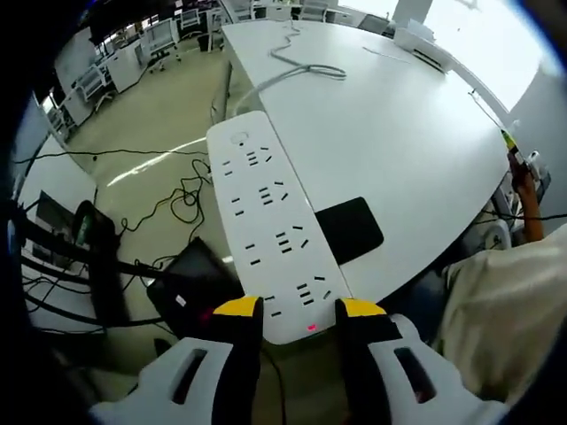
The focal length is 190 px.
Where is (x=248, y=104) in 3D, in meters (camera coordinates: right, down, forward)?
(-0.067, -0.152, 0.224)

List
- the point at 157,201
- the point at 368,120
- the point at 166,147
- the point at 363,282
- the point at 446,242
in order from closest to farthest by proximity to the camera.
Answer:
the point at 363,282 → the point at 446,242 → the point at 368,120 → the point at 157,201 → the point at 166,147

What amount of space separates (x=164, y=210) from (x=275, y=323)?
1.08 m

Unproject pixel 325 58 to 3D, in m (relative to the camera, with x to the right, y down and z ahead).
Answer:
(0.068, -0.356, 0.320)

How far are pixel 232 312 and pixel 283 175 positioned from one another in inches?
4.56

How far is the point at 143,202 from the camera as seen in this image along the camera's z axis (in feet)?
2.92

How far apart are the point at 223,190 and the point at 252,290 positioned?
0.285 feet

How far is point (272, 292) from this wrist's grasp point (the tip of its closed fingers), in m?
0.02

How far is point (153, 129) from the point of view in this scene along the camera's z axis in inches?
44.38

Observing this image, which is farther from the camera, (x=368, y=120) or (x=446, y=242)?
(x=368, y=120)

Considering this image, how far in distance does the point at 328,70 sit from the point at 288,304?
38.6 centimetres

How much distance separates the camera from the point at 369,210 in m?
0.17

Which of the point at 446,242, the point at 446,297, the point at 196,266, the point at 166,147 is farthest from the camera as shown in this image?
the point at 166,147

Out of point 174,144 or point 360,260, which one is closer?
point 360,260

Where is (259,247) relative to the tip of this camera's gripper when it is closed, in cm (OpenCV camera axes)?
(-2.5, -2.4, 1.2)

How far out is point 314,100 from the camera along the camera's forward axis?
0.762ft

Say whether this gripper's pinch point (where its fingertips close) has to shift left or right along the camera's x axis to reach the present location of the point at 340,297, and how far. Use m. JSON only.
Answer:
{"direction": "right", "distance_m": 0.035}

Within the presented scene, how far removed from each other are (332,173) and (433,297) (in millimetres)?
328

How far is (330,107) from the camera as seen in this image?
0.23 m

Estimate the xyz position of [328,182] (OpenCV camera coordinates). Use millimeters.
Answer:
(31, -28, 177)

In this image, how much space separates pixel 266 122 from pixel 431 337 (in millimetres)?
464

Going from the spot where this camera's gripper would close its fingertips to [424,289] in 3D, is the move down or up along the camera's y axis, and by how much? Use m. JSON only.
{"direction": "down", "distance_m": 0.101}

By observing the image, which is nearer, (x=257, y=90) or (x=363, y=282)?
(x=363, y=282)

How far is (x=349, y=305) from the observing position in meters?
0.09

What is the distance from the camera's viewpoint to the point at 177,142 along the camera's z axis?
1076mm

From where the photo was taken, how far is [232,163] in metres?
0.16

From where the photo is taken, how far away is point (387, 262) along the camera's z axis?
152mm
